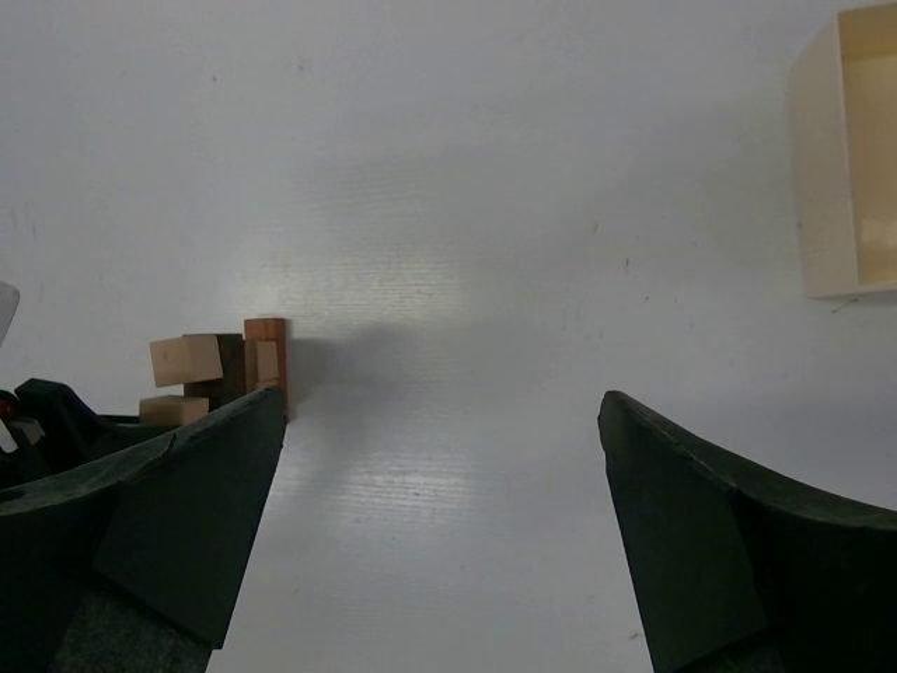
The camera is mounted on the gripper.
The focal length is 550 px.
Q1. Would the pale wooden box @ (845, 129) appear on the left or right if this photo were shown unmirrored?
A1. Right.

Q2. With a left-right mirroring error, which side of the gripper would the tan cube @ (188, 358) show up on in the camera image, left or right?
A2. Right.

